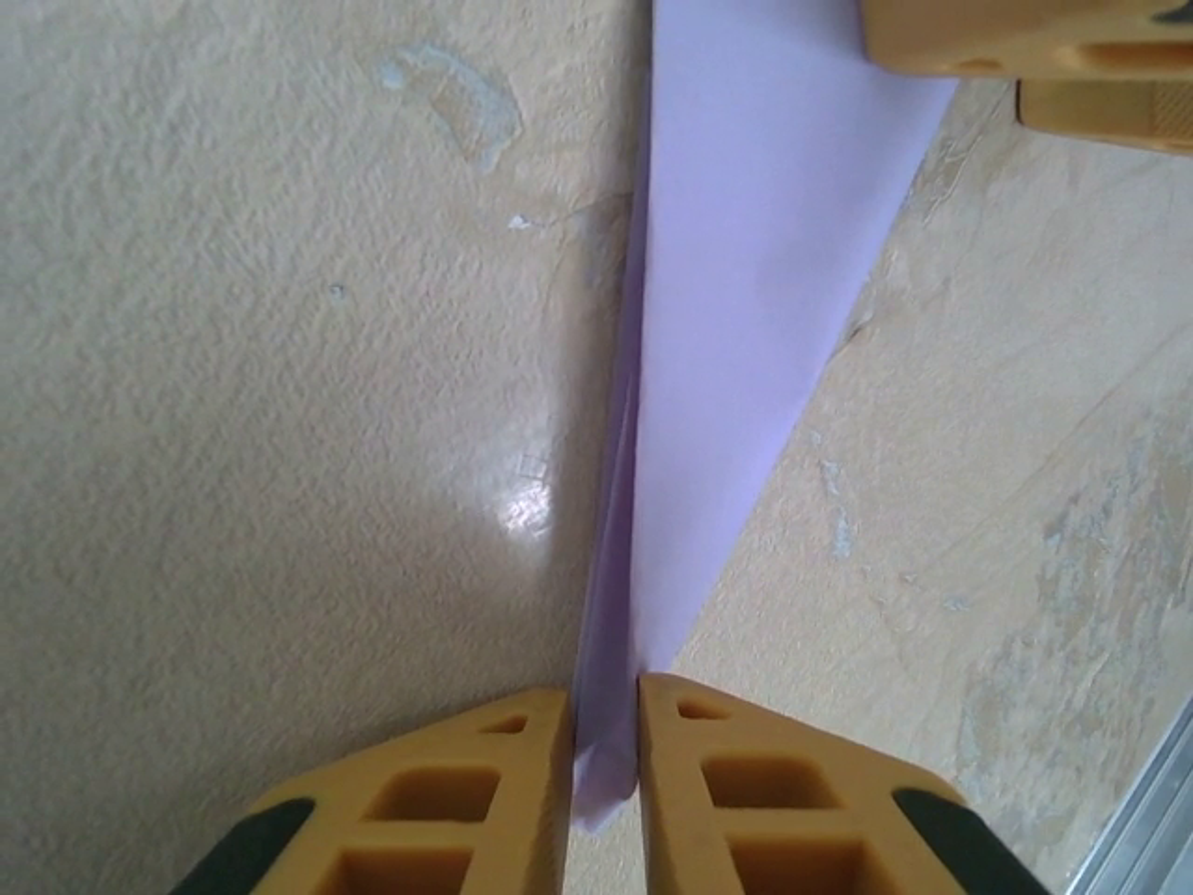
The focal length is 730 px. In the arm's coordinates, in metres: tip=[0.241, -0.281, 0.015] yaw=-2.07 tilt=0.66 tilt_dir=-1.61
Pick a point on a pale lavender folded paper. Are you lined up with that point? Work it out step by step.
Pale lavender folded paper: at (746, 319)
Going straight down, the gripper lands at: (595, 708)
Offset right in the image ≈ 0.022 m
Offset up in the image ≈ 0.050 m
Image right, in the arm's axes = (cos(yaw), sin(yaw)) = (cos(-2.07), sin(-2.07)) = (-0.479, -0.878)
Image up, in the arm's axes = (-sin(yaw), cos(yaw)) = (0.878, -0.479)
Move = offset right × image right + offset up × image up = 0.022 × (-0.479, -0.878) + 0.050 × (0.878, -0.479) = (0.033, -0.043) m
Target = tip + move = (0.241, -0.281) + (0.033, -0.043) = (0.274, -0.324) m
Distance to move = √(0.033² + (-0.043)²) = 0.054 m
Lined up (within 0.02 m)? 0.054 ≥ 0.02, so no
